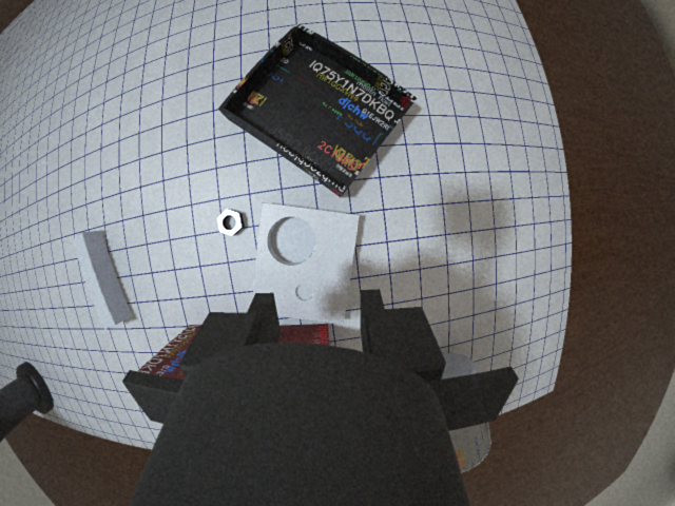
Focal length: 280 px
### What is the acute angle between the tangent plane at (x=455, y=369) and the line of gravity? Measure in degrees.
0

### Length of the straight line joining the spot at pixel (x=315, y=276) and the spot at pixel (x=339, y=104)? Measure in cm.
14.3

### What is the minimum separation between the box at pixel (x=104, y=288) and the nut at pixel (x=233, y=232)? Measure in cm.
13.2

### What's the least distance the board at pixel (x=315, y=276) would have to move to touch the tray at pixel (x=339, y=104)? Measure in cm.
1.2

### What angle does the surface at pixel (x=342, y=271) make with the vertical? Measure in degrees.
90

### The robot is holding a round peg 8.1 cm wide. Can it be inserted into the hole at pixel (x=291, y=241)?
No

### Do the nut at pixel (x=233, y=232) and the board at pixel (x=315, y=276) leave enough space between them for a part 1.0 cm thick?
Yes

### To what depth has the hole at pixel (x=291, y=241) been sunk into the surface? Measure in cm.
1.4

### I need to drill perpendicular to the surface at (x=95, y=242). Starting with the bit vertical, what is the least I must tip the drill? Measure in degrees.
90

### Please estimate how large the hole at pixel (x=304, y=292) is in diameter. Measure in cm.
1.4

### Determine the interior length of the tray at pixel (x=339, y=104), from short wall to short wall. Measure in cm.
11.4

